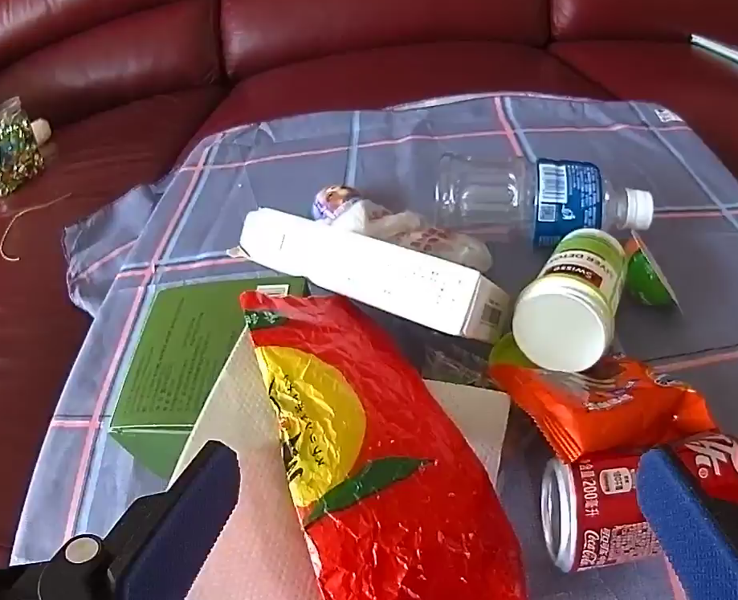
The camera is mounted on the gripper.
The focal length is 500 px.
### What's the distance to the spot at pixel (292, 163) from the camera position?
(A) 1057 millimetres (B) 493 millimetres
(B)

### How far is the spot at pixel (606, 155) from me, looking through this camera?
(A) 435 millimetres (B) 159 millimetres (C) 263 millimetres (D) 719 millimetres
(A)

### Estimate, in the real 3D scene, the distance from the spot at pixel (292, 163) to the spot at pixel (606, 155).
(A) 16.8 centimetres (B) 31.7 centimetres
(B)

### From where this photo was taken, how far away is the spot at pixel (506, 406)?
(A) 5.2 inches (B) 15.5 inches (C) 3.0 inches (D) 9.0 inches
(D)

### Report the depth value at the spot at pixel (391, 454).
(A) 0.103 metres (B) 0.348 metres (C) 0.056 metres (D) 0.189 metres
(D)

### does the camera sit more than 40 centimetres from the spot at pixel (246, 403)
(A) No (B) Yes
(A)

